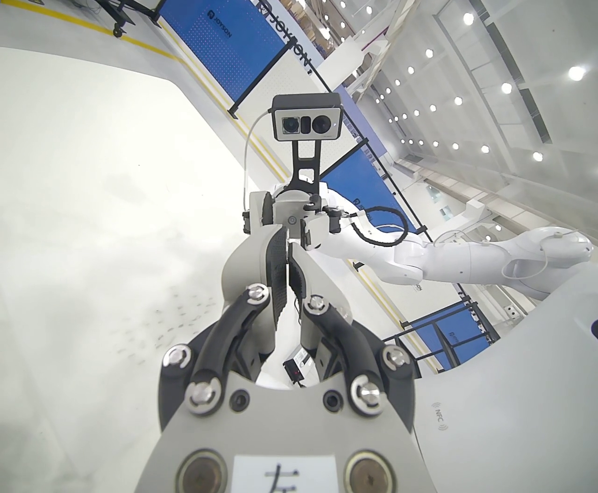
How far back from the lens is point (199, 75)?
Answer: 262.2 centimetres
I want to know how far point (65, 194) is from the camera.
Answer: 25.1 centimetres
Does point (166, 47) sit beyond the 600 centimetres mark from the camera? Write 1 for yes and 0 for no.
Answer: 0
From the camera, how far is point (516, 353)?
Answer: 28.5 centimetres
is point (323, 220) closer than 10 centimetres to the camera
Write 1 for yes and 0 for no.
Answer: 0
